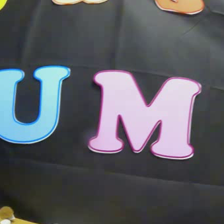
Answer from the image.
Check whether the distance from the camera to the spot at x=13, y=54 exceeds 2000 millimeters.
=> No
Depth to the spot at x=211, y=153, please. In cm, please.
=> 70.6 centimeters
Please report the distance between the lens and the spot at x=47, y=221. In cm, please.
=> 75.7 centimeters
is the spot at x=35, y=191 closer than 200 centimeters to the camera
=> Yes
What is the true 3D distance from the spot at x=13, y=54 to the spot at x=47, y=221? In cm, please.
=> 80.5 centimeters
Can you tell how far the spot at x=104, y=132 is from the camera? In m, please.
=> 0.744 meters
